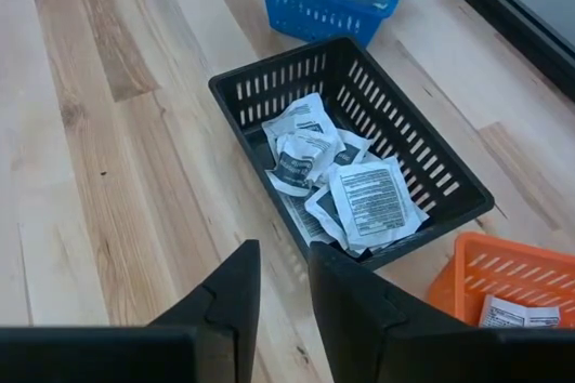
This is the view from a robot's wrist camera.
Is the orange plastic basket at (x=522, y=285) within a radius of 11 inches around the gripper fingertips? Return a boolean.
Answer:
True
